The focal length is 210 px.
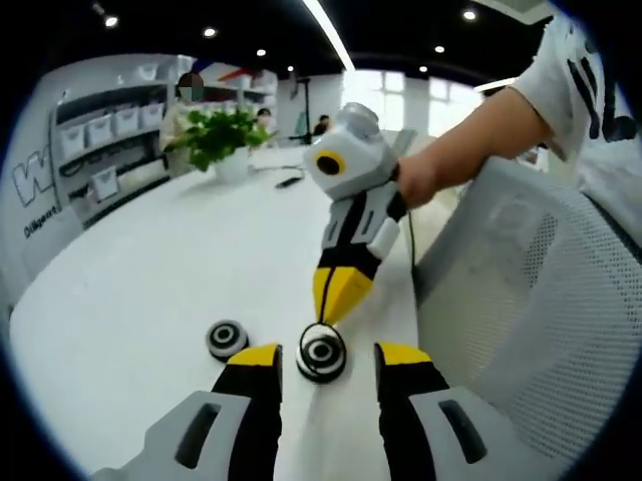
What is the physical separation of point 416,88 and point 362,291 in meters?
5.557

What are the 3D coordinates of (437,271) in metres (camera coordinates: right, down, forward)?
(0.145, 0.032, 0.248)

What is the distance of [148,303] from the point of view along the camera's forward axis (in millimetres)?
214

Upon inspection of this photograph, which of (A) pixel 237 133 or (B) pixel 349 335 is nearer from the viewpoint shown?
(B) pixel 349 335

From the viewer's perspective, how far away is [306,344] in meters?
0.166

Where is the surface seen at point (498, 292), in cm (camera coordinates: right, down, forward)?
(16.1, 4.3, 14.8)

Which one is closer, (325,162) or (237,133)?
(325,162)

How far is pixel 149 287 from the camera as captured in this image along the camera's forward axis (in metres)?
0.241

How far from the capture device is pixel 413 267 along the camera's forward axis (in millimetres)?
297

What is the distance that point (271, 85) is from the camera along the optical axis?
11.424 ft

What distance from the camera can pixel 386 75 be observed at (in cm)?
367.9

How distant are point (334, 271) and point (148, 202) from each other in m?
0.891

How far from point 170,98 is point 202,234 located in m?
2.360

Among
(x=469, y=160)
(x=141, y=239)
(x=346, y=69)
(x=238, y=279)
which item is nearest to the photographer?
(x=469, y=160)

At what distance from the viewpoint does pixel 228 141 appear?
0.621 meters

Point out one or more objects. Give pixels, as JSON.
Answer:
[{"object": "mesh chair", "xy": [532, 302]}, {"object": "thin black rubber ring", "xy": [302, 341]}]

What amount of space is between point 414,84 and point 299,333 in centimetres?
561.5

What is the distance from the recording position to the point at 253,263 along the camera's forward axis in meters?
0.298
